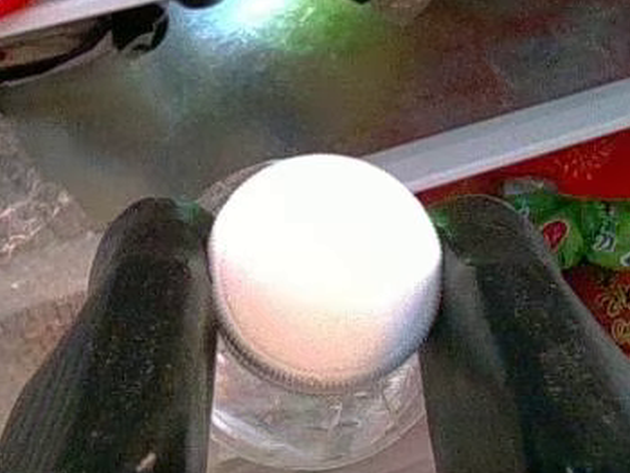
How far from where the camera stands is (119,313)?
0.07 metres

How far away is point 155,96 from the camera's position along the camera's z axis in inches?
20.40

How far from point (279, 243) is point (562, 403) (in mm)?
36

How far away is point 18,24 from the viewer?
0.25m

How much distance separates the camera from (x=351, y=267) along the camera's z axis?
0.09 metres

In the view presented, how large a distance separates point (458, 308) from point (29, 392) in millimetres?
45

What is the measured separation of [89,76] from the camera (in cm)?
54.9

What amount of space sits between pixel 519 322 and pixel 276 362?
2.7 cm

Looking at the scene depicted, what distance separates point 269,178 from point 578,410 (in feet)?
0.14

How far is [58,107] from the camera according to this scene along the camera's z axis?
523 mm

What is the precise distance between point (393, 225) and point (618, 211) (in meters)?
0.46

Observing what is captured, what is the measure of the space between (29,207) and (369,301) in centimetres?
22.9

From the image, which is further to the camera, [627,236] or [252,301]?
[627,236]

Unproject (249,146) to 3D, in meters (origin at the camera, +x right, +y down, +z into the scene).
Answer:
(-0.042, -0.058, 0.460)

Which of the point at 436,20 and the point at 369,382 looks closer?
the point at 369,382

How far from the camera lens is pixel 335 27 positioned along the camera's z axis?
557mm

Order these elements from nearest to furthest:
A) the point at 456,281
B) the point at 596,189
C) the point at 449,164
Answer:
the point at 456,281
the point at 449,164
the point at 596,189

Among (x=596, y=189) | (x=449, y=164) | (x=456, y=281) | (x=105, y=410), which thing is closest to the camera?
(x=105, y=410)

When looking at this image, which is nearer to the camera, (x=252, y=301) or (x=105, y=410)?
(x=105, y=410)

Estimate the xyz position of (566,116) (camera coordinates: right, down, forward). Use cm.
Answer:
(14.7, -7.2, 43.9)

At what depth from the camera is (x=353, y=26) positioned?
0.56 m

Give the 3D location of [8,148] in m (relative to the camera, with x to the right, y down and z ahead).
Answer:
(-0.118, -0.034, 0.272)

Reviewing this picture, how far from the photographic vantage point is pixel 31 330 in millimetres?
286
